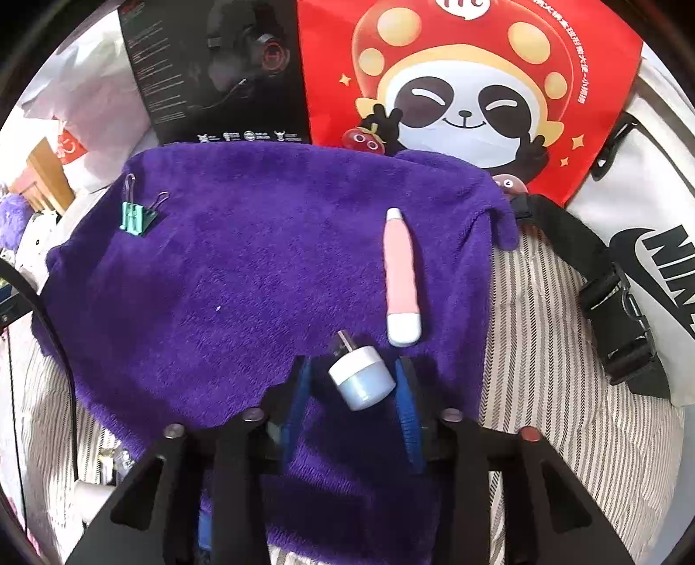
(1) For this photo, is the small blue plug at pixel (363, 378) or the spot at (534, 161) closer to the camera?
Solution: the small blue plug at pixel (363, 378)
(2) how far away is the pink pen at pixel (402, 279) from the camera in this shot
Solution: 14cm
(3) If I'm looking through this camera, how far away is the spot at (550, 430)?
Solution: 10cm
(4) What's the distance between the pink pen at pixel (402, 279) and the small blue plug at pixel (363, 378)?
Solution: 6cm
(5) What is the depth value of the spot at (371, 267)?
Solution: 16cm
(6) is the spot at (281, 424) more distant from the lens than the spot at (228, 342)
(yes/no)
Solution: no
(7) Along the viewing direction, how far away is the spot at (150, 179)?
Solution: 21cm
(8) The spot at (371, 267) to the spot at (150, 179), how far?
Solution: 24cm
